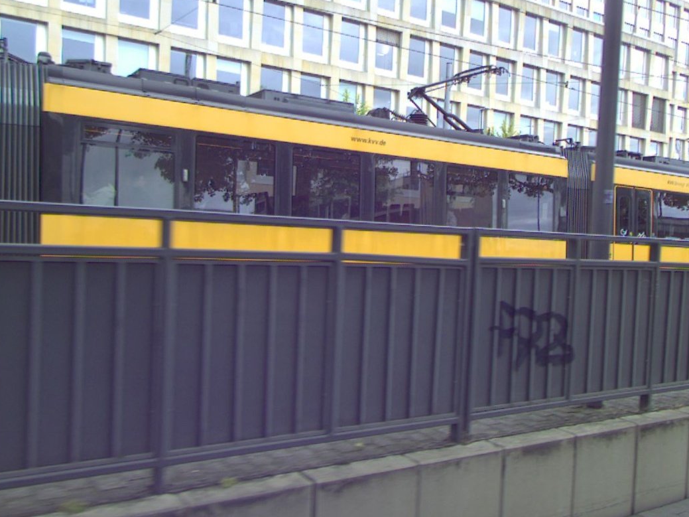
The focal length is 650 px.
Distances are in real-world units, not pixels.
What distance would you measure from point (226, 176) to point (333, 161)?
115 inches

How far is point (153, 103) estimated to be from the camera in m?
10.00

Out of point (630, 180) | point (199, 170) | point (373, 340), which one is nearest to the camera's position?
point (373, 340)

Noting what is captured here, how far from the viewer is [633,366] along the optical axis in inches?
148

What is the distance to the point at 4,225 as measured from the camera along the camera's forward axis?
9055 mm

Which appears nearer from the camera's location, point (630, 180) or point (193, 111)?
point (193, 111)

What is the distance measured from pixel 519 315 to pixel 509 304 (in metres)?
0.10

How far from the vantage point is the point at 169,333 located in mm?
2256

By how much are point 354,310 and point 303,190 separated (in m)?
11.7

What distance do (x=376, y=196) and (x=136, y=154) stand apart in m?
4.45

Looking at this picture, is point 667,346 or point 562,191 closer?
point 667,346

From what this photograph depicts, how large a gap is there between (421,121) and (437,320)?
10702mm

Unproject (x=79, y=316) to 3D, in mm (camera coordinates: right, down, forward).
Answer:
(-863, 182, 2095)

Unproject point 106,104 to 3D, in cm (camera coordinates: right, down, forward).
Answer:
(-354, -219, 960)

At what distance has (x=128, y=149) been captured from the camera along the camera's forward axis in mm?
11289

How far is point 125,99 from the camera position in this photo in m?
9.78

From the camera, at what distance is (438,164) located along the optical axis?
13.2m

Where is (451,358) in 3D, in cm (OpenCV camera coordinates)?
(49, 44, 300)

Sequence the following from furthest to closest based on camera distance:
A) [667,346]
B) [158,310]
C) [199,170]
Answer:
[199,170] > [667,346] > [158,310]

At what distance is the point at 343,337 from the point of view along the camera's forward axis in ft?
8.79

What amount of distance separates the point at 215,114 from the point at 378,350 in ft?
28.0

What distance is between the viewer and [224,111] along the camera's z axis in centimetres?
1064
